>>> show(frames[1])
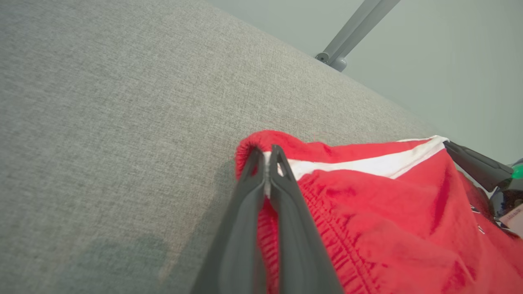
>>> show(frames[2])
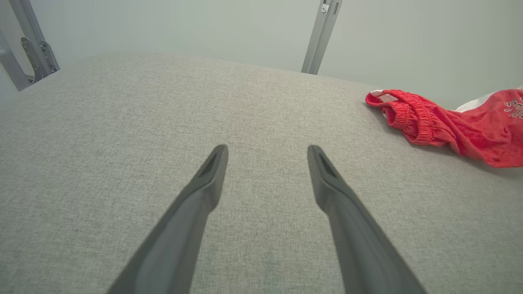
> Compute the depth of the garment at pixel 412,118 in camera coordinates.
27.6 centimeters
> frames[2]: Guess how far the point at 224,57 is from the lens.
73.0 centimeters
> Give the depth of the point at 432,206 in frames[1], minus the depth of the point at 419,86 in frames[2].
-61.6 centimeters
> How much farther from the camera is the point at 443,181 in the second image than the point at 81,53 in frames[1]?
11.6 centimeters
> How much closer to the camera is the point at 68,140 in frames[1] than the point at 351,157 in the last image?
14.4 centimeters
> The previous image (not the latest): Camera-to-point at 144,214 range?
10.2 centimeters
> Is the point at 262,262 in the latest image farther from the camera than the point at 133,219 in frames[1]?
Yes
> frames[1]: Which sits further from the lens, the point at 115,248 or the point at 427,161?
The point at 427,161
